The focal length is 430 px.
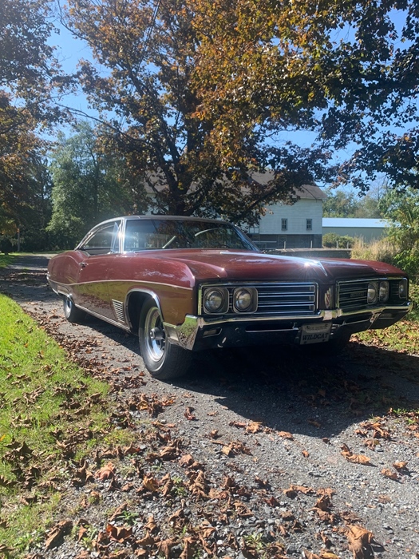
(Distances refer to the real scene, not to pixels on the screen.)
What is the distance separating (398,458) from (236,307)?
61.1 inches

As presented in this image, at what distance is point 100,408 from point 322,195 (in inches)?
1700

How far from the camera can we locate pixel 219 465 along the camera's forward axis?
2748 mm

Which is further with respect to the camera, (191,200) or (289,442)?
(191,200)

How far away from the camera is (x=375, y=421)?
3428 mm

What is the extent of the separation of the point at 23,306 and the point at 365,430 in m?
7.69

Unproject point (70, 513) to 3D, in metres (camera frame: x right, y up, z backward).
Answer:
(-0.73, -1.22, -2.25)

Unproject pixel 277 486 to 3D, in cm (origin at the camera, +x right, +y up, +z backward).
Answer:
(40, -121, -252)

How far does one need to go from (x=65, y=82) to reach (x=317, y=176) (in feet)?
30.8

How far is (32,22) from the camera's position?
47.5 ft

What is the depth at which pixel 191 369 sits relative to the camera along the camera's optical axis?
4730mm

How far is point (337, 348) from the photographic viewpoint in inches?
212

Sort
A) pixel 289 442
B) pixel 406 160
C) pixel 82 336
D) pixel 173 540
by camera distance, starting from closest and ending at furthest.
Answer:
pixel 173 540 < pixel 289 442 < pixel 82 336 < pixel 406 160

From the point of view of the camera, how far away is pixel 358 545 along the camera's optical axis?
201 cm

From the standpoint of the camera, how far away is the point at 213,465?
275 centimetres

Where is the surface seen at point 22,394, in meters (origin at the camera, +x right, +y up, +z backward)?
(-1.65, -1.02, -3.80)

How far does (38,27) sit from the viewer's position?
14703 mm

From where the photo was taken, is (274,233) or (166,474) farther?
(274,233)

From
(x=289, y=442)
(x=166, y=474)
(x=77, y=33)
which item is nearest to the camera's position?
(x=166, y=474)

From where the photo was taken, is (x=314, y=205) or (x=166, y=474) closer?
(x=166, y=474)

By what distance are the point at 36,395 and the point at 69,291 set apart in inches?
128

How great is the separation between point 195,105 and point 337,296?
1149cm

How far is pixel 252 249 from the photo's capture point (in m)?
5.63
